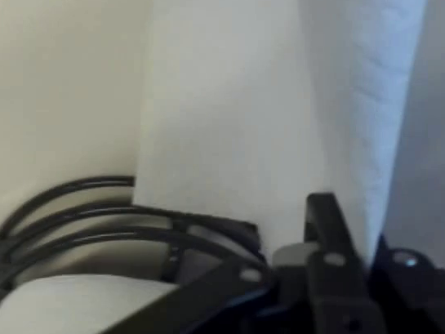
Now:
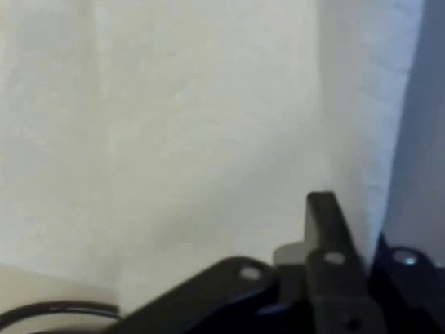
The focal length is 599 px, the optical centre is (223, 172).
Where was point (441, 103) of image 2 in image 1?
out of view
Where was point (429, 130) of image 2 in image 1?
[436, 48]
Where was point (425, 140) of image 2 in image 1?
[432, 56]
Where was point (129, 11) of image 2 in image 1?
out of view
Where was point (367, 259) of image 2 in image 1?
on the gripper
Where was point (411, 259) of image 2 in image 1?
on the gripper
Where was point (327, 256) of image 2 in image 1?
on the gripper
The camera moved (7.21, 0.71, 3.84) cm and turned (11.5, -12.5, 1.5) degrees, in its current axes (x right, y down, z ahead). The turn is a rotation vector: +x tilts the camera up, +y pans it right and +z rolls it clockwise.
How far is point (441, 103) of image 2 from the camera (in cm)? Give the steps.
Same point in image 1: out of view, so can't triangulate
Depth ≈ 17.7 cm
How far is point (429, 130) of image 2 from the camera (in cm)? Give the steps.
Same point in image 1: (436, 48)
Lens distortion: small
Corrected for the turn = (436, 48) rotated by (-11.5, 12.5, -1.5) degrees = (589, 156)
Disparity in x = 589 - 429 = 160 px
Pixels from centre = 589 - 223 = 366 px
Depth = (focal length · move right - pixels from centre · move ahead) / disparity = (599 · 7.21 - 366 · 3.84) / 160 = (4318.79 - 1405.44) / 160 = 2913.35 / 160 = 18.2 cm
